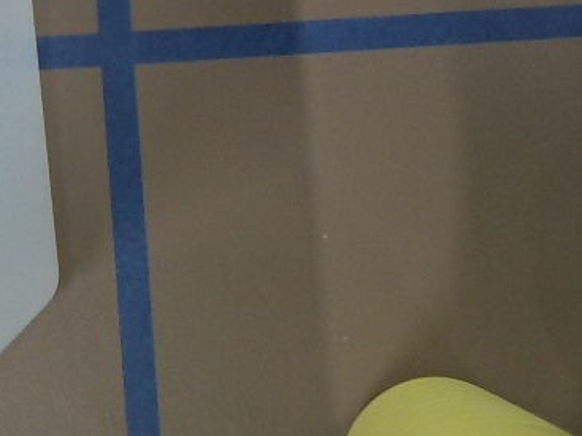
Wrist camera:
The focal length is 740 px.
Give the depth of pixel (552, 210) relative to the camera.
22.4 cm

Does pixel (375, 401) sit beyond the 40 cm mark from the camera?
no

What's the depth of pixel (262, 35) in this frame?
21.9 cm

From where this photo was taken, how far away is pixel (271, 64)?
22.0 cm

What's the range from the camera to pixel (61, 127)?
22.0 cm

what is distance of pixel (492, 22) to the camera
22.0 cm

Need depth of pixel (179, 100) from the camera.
22.0 cm

